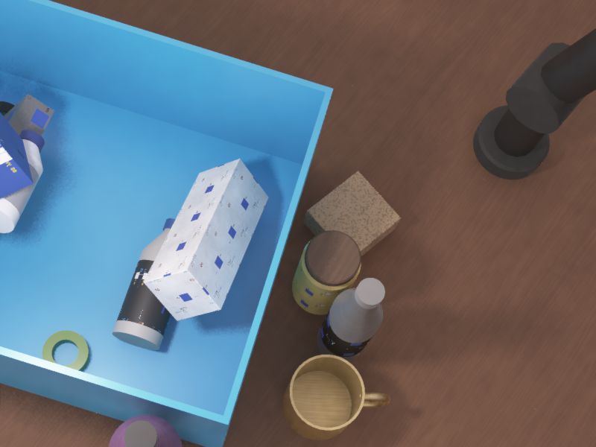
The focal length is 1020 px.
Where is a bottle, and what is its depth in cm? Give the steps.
Position in the image: (352, 320)
Edges: (330, 307), (376, 330)
Span in pixels = sqrt((376 - 330)^2 + (330 - 307)^2) = 51 px
Actual span: about 5.8 cm
Distance = focal length * actual span / span in pixels = 1020 * 5.8 / 51 = 116.0 cm
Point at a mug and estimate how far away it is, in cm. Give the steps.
Position in the image: (326, 397)
Edges: (286, 419), (359, 374)
Span in pixels = sqrt((359 - 286)^2 + (419 - 374)^2) = 86 px
Actual span: about 10.8 cm
Distance = focal length * actual span / span in pixels = 1020 * 10.8 / 86 = 128.1 cm
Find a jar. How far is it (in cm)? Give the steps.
Position in the image: (325, 270)
Edges: (301, 258), (351, 286)
Span in pixels = sqrt((351 - 301)^2 + (286 - 258)^2) = 57 px
Actual span: about 6.7 cm
Distance = focal length * actual span / span in pixels = 1020 * 6.7 / 57 = 119.9 cm
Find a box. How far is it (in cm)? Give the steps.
Position in the image: (207, 241)
Edges: (174, 222), (242, 256)
Span in pixels = sqrt((242 - 174)^2 + (256 - 222)^2) = 76 px
Actual span: about 9.2 cm
Distance = focal length * actual span / span in pixels = 1020 * 9.2 / 76 = 123.5 cm
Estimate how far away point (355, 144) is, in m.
1.391
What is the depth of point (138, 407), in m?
1.098
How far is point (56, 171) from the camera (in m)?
1.331
